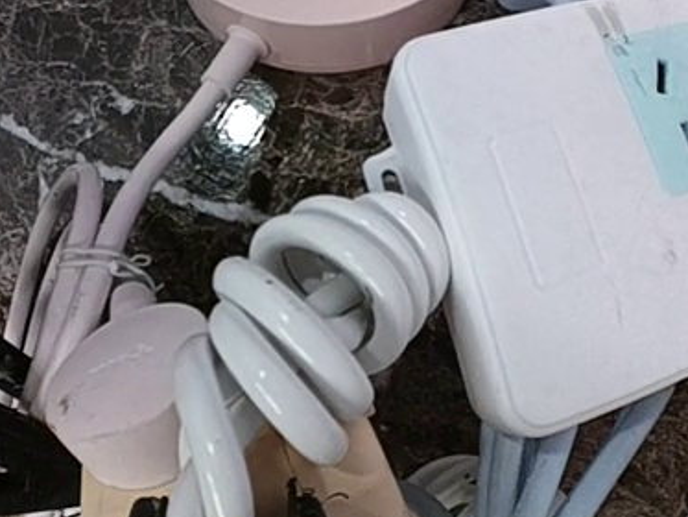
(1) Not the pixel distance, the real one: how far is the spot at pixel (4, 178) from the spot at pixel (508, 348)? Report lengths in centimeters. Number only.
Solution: 19.5
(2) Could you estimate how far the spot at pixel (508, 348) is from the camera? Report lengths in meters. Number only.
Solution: 0.108
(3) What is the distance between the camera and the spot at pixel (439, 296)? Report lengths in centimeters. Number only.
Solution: 11.3
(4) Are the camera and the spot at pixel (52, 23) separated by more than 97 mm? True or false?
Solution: True
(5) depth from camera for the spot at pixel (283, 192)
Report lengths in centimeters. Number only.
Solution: 19.8
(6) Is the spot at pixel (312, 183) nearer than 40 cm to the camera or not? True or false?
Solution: True
